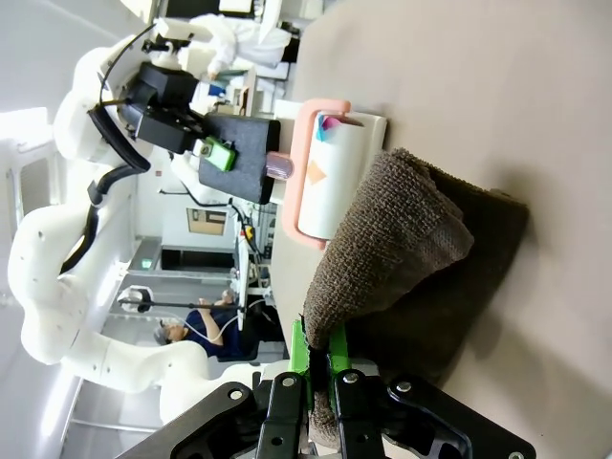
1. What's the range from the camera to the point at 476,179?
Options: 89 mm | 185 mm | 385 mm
185 mm
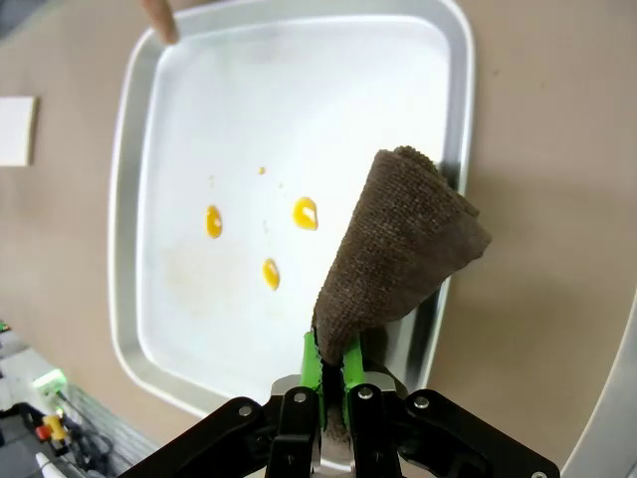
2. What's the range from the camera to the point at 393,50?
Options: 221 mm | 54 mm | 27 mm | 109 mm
221 mm
